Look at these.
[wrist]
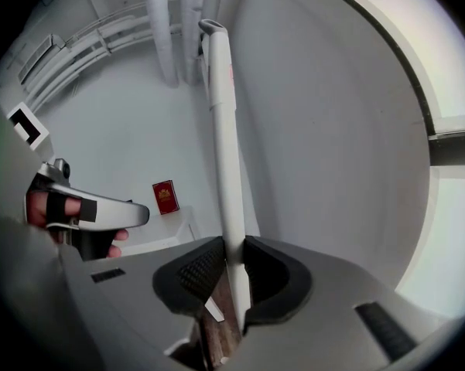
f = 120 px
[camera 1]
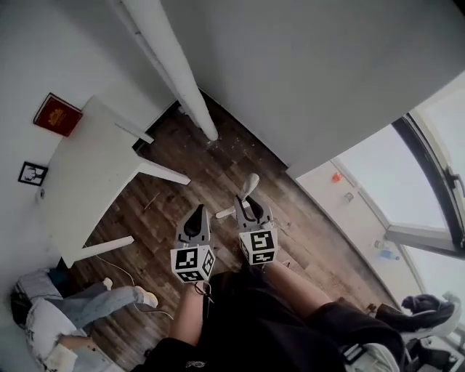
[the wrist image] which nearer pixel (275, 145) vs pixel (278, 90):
Pixel (278, 90)
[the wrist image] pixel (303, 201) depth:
0.465m
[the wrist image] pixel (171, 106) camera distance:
0.923m
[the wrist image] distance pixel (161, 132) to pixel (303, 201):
1.200m
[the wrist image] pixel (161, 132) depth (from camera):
0.923m
